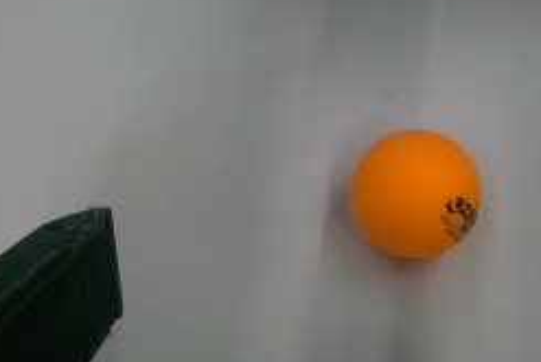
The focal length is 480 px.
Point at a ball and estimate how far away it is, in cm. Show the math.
Location: (415, 194)
Endpoints: (351, 195), (480, 195)
Span in pixels = 480 - 351 = 129 px
Real span ~ 3.8 cm
Distance = focal length * real span / span in pixels = 480 * 3.8 / 129 = 14.1 cm
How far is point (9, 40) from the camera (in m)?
0.217
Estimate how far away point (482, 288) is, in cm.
15.9
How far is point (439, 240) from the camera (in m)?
0.137
